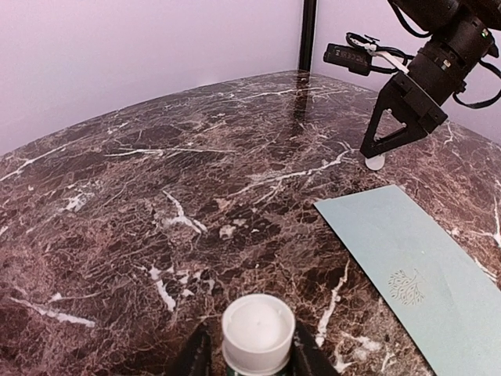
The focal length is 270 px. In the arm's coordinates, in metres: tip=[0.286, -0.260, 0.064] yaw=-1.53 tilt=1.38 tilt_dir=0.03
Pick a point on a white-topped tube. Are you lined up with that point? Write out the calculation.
White-topped tube: at (258, 333)
Spot straight below the gripper: (250, 331)
Gap right in the picture: about 0.002 m
Gap up in the picture: about -0.011 m
Picture right, in the arm's axes = (cos(yaw), sin(yaw)) = (cos(-1.53), sin(-1.53)) = (0.041, -0.999)
Picture up, in the arm's axes = (-sin(yaw), cos(yaw)) = (0.999, 0.041)
Move = gap right * picture right + gap up * picture up = 0.002 * (0.041, -0.999) + (-0.011) * (0.999, 0.041) = (-0.011, -0.002) m
Goal = tip + move = (0.286, -0.260) + (-0.011, -0.002) = (0.275, -0.262) m
Length of the move = sqrt((-0.011)^2 + (-0.002)^2) = 0.011 m
Lined up (within 0.02 m)? 0.011 < 0.02, so yes
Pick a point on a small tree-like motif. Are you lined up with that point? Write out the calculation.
Small tree-like motif: at (406, 286)
Spot straight below the gripper: (250, 331)
Gap right in the picture: about 0.119 m
Gap up in the picture: about 0.048 m
Picture right, in the arm's axes = (cos(yaw), sin(yaw)) = (cos(-1.53), sin(-1.53)) = (0.041, -0.999)
Picture up, in the arm's axes = (-sin(yaw), cos(yaw)) = (0.999, 0.041)
Move = gap right * picture right + gap up * picture up = 0.119 * (0.041, -0.999) + 0.048 * (0.999, 0.041) = (0.053, -0.117) m
Goal = tip + move = (0.286, -0.260) + (0.053, -0.117) = (0.339, -0.377) m
Length of the move = sqrt(0.053^2 + (-0.117)^2) = 0.128 m
Lined up (within 0.02 m)? 0.128 >= 0.02, so no
